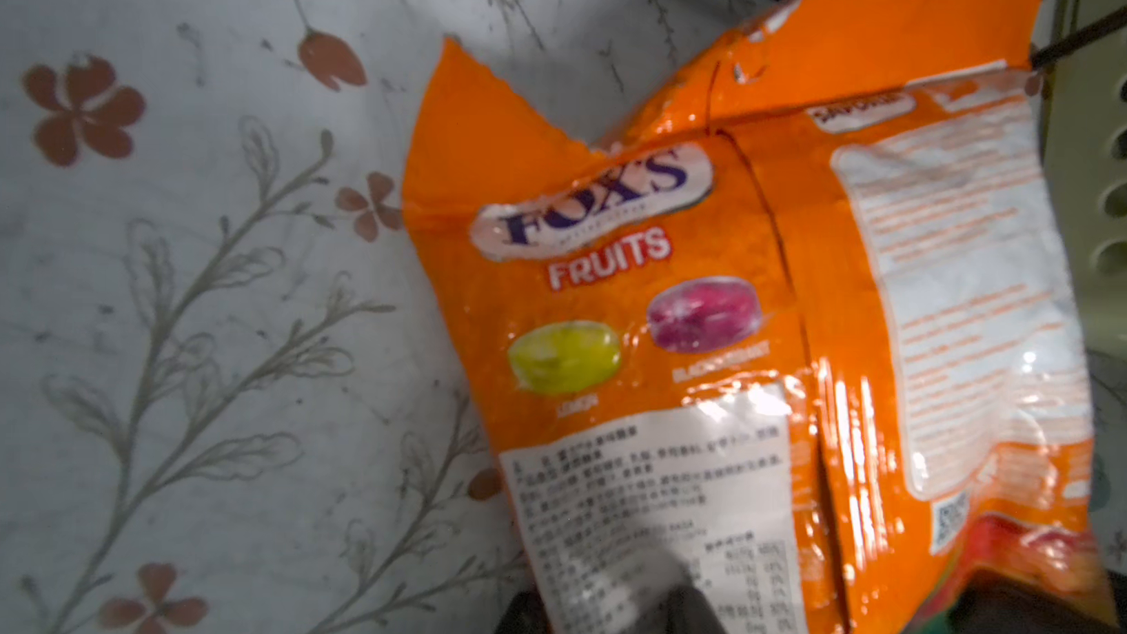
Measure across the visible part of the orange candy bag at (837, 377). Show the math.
Actual size ≈ 11.0 cm
Opposite edges: (487, 432), (1081, 340)
Size in pixels = √((1081 - 487)² + (432 - 340)²) = 601 px
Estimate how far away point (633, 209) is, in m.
0.076
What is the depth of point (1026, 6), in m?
0.086
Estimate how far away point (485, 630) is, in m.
0.095
